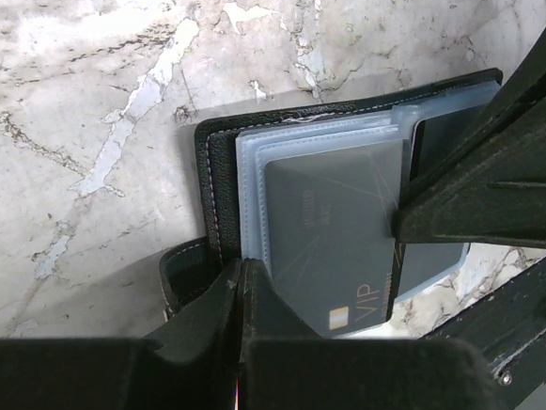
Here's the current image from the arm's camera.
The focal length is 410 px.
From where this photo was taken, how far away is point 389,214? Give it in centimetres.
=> 16
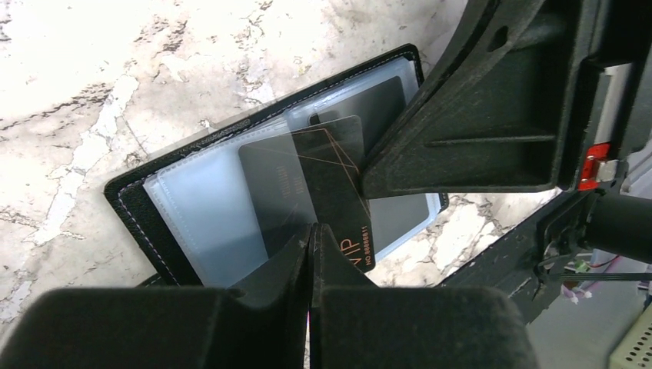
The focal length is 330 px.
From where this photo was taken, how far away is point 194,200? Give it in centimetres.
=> 13
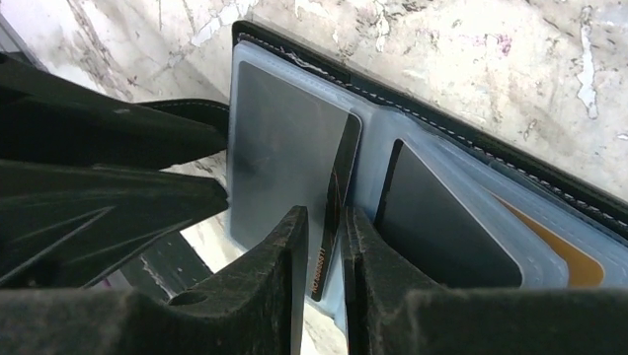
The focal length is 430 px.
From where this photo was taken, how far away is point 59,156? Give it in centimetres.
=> 16
